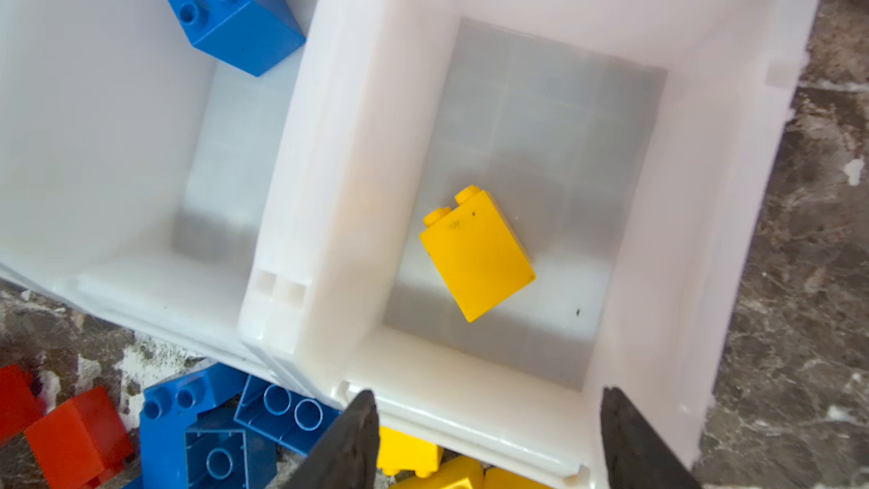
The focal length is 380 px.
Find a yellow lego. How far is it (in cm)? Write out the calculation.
Pixel: (477, 253)
Edges: (449, 208), (504, 299)
Size in the image = sqrt((504 - 449)^2 + (299 - 208)^2) = 106 px
Real size ≈ 4.0 cm
Distance = focal length * real size / size in the image = 380 * 4.0 / 106 = 14.3 cm
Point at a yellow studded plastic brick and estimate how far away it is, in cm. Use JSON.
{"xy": [407, 452], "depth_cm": 17.1}
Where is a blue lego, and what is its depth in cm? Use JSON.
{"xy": [232, 12], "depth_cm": 15.1}
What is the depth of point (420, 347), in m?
0.17
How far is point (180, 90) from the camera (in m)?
0.18
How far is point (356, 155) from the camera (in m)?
0.11
